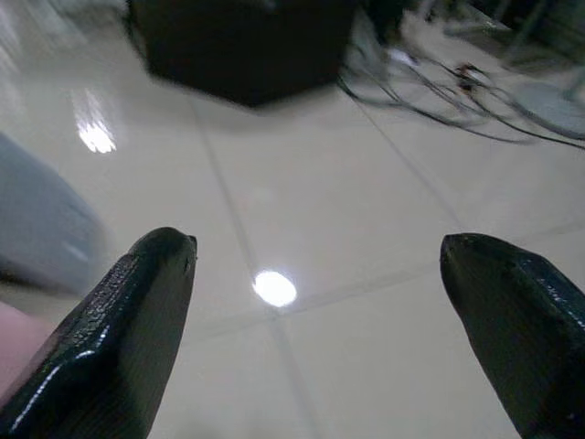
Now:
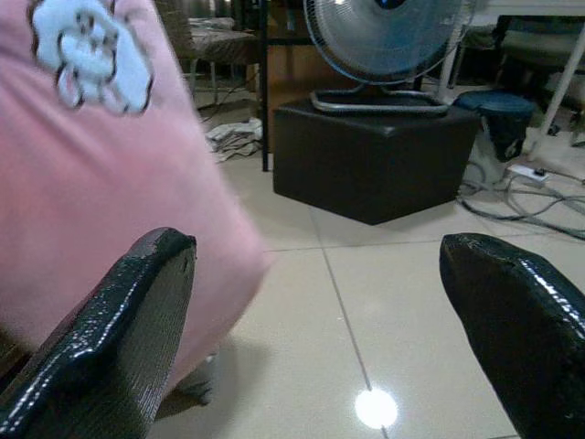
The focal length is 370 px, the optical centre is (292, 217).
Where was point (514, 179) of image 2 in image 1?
[391, 63]
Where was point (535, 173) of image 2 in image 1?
[409, 57]
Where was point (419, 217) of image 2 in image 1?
[303, 102]
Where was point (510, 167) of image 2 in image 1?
[387, 51]
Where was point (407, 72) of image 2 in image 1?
out of view
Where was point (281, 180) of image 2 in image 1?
[154, 63]
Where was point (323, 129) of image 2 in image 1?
out of view
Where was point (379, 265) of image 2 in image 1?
[264, 151]
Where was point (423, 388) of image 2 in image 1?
[302, 256]
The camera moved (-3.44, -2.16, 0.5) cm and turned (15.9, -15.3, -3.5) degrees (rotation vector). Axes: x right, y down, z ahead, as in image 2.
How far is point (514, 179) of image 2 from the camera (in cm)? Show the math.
Same point in image 1: (391, 63)
Lens distortion: small
With the camera's turn undone = (391, 63) rotated by (-15.9, 15.3, 3.5) degrees = (503, 173)
Disparity in x = 503 - 514 = -11 px
Pixels from centre = 503 - 292 = 211 px
Depth = (focal length * move right - pixels from centre * move ahead) / disparity = (370 * (-3.44) - 211 * 0.5) / (-11) = (-1272.8 - 105.5) / (-11) = -1378.3 / (-11) = 125.3 cm
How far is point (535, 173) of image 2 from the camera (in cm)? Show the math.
Same point in image 1: (409, 57)
Lens distortion: small
With the camera's turn undone = (409, 57) rotated by (-15.9, 15.3, 3.5) degrees = (524, 167)
Disparity in x = 524 - 535 = -11 px
Pixels from centre = 524 - 292 = 232 px
Depth = (focal length * move right - pixels from centre * move ahead) / disparity = (370 * (-3.44) - 232 * 0.5) / (-11) = (-1272.8 - 116) / (-11) = -1388.8 / (-11) = 126.3 cm
